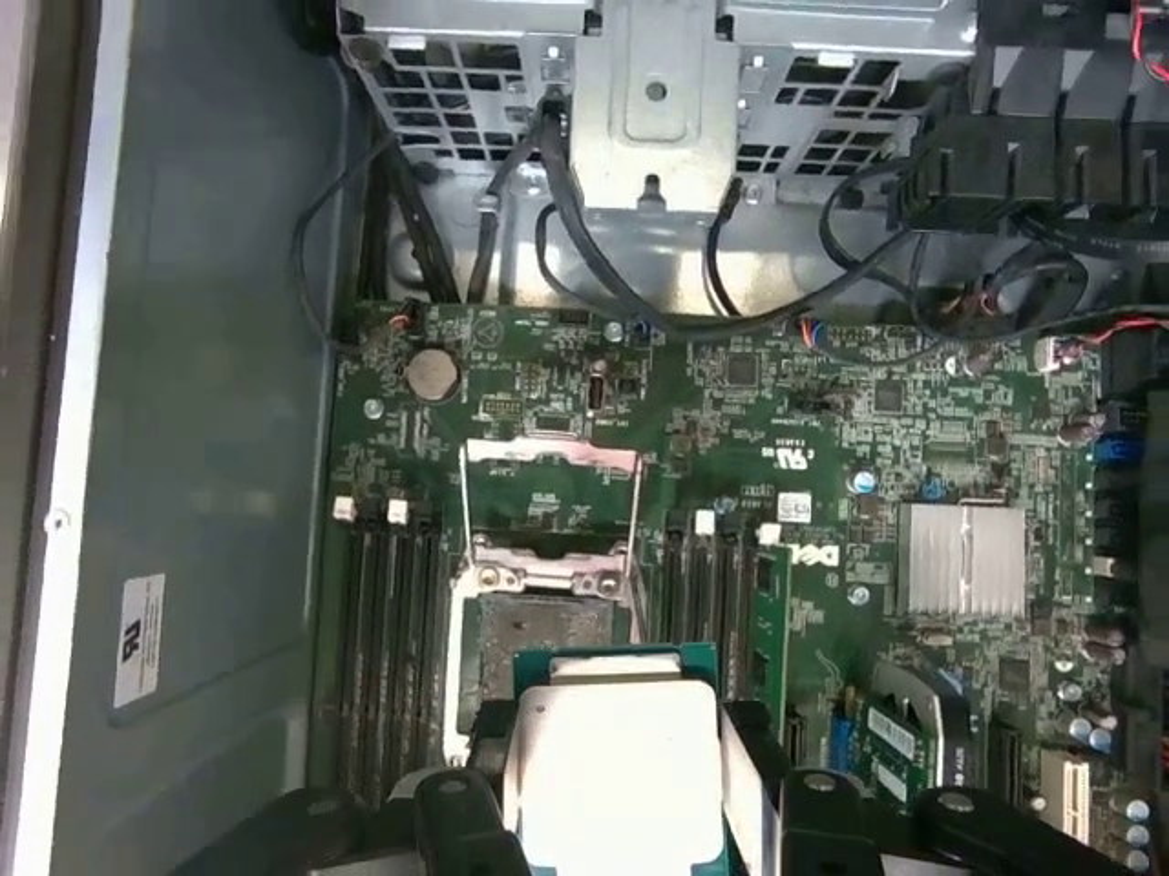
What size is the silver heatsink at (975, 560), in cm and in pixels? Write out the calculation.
Real size ≈ 4.6 cm
Edge pixels: (899, 560), (1025, 560)
Size in the image = 1025 − 899 = 126 px
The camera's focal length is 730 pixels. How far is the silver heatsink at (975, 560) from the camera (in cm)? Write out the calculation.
Depth = focal length × real size / size in the image = 730 × 4.6 / 126 = 26.7 cm
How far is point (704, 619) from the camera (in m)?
0.280
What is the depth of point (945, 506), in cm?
27.5
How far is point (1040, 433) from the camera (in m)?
0.284
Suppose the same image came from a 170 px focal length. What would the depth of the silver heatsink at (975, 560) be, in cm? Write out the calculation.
Depth = focal length × real size / size in the image = 170 × 4.6 / 126 = 6.2 cm
